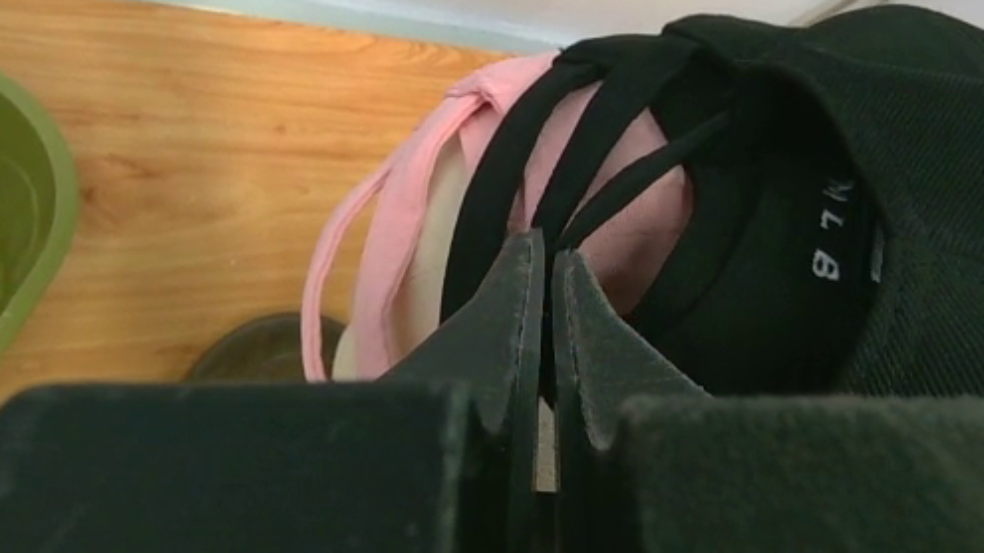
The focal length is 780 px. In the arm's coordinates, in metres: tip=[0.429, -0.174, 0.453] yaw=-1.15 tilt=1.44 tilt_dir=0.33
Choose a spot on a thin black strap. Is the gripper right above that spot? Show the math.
Thin black strap: pixel (480, 237)
Going straight down, the gripper lands at: (125, 494)
Gap right in the image ≈ -0.004 m
Gap up in the image ≈ 0.011 m
Image right, in the arm's axes = (cos(yaw), sin(yaw)) = (cos(-1.15), sin(-1.15)) = (0.408, -0.913)
Image up, in the arm's axes = (-sin(yaw), cos(yaw)) = (0.913, 0.408)
Move = gap right × image right + gap up × image up = -0.004 × (0.408, -0.913) + 0.011 × (0.913, 0.408) = (0.008, 0.008) m
Target = tip + move = (0.429, -0.174) + (0.008, 0.008) = (0.437, -0.166) m
Distance to move = √(0.008² + 0.008²) = 0.011 m
Lined up (within 0.02 m)? 0.011 < 0.02, so yes
